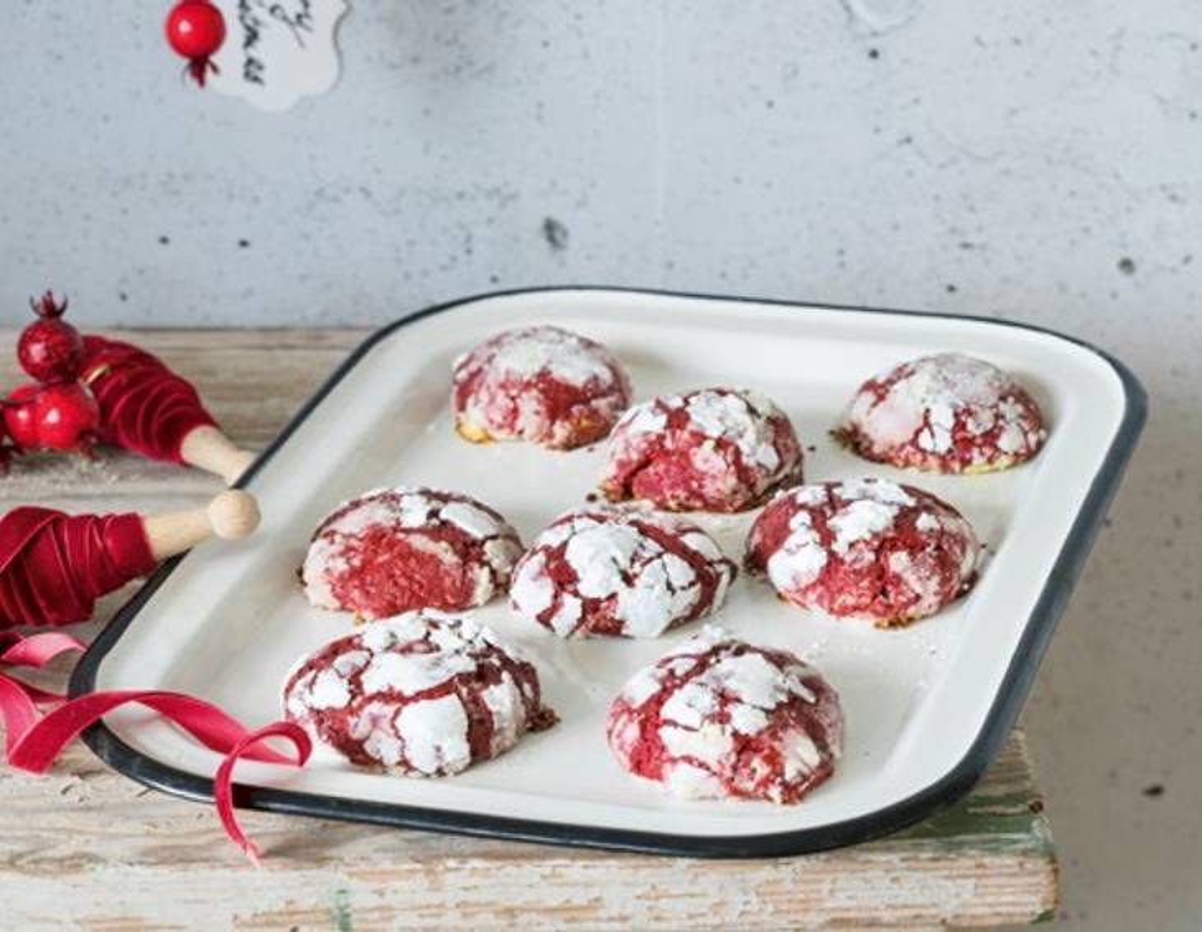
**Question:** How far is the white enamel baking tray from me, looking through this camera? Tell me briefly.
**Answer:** Close to 0.805 m.

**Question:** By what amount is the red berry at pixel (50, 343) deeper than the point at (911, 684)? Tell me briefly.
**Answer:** Something like 0.129 m.

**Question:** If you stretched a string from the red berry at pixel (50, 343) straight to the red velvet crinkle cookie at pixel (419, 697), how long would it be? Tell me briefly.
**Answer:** It's about 0.215 m.

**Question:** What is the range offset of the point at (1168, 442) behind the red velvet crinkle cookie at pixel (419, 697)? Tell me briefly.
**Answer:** Something like 0.307 m.

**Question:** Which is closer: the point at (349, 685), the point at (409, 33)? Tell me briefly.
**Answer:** Looks like the point at (349, 685).

